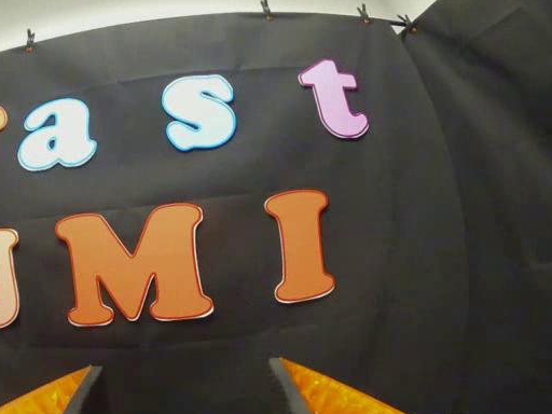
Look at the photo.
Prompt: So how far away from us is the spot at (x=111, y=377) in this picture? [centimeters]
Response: 70.4 centimeters

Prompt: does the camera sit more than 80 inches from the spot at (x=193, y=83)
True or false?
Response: false

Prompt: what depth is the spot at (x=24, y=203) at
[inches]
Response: 29.0 inches

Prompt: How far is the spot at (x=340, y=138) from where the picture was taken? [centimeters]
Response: 97.3 centimeters

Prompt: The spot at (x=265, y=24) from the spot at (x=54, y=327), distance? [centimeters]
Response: 123.5 centimeters

